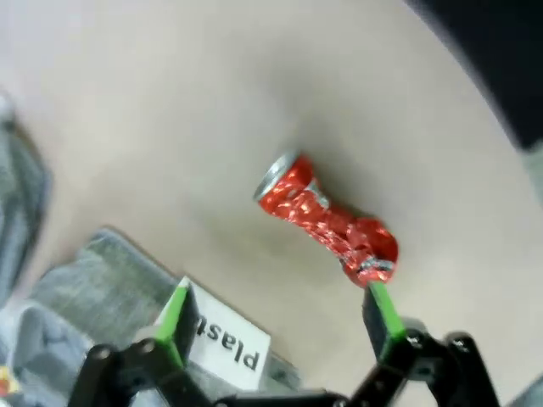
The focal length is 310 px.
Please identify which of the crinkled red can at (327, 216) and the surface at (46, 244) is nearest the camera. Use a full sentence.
Between the surface at (46, 244) and the crinkled red can at (327, 216), the nearer to the camera turns out to be the crinkled red can at (327, 216).
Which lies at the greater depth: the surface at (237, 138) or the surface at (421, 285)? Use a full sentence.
Given the surface at (237, 138) and the surface at (421, 285), the farther one from the lens is the surface at (421, 285).
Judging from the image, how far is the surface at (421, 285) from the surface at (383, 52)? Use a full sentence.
As the crow flies, the surface at (421, 285) to the surface at (383, 52) is 223 mm.
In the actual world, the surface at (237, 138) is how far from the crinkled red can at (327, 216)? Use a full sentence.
The direct distance between the surface at (237, 138) and the crinkled red can at (327, 216) works out to 95 mm.
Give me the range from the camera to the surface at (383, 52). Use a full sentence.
In this image, the depth of the surface at (383, 52) is roughly 218 mm.
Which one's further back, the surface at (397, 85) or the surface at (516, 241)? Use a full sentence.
Given the surface at (397, 85) and the surface at (516, 241), the farther one from the lens is the surface at (516, 241).
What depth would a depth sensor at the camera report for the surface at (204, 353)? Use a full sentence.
The surface at (204, 353) has a depth from the camera of 235 mm.
